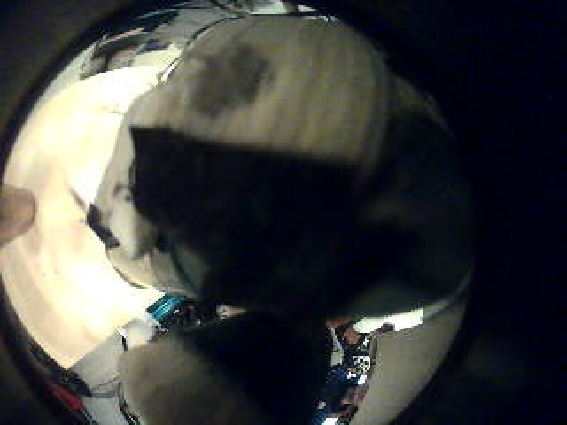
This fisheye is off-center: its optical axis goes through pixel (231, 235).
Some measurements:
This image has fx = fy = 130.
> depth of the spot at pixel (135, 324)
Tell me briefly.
About 31.4cm from the camera.
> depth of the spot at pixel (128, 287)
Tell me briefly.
About 29.6cm from the camera.
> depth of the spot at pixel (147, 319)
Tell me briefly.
About 36.9cm from the camera.
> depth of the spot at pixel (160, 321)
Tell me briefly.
About 42.1cm from the camera.
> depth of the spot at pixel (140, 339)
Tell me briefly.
About 26.7cm from the camera.
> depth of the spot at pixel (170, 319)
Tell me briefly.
About 46.3cm from the camera.
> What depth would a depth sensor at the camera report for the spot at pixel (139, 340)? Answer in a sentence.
The camera is 26.3cm from the spot at pixel (139, 340).
